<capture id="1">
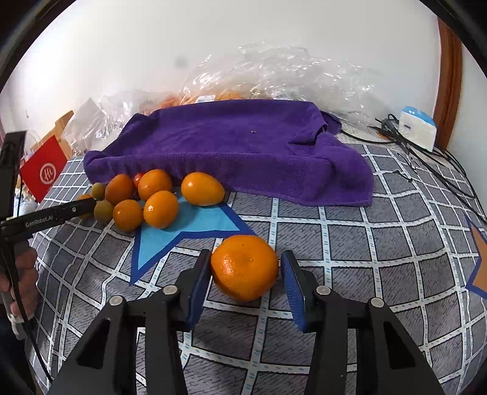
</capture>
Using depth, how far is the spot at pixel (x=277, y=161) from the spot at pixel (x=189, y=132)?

The estimated distance from the spot at pixel (x=189, y=132) to the spot at pixel (x=277, y=161) is 204 mm.

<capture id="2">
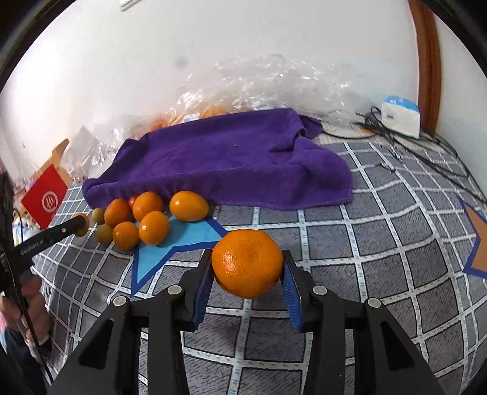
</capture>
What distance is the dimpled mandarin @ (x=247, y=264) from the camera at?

Looking through the camera, the dimpled mandarin @ (x=247, y=264) is about 94 mm away.

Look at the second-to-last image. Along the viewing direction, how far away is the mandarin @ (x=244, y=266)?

Looking through the camera, the mandarin @ (x=244, y=266) is about 98 mm away.

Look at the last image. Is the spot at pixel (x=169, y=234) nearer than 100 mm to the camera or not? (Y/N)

N

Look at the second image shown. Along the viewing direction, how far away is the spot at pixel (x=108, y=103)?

The z-distance from the camera to the spot at pixel (x=108, y=103) is 471 mm.

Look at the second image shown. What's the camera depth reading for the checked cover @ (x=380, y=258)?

Relative to the camera, the checked cover @ (x=380, y=258) sits at a depth of 117 mm.

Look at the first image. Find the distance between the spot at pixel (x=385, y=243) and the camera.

From the look of it, the spot at pixel (x=385, y=243) is 125 mm from the camera.

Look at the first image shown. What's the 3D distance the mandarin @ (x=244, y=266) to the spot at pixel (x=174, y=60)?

The distance of the mandarin @ (x=244, y=266) from the spot at pixel (x=174, y=60) is about 569 mm.

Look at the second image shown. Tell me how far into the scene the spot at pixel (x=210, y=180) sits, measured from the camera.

The spot at pixel (x=210, y=180) appears at a camera distance of 184 mm.

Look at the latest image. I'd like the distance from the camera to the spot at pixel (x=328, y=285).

The estimated depth of the spot at pixel (x=328, y=285) from the camera is 116 mm.

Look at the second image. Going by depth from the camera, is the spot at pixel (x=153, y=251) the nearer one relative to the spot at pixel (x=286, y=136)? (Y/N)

Y

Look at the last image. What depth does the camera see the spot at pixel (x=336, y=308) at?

From the look of it, the spot at pixel (x=336, y=308) is 62 mm from the camera.

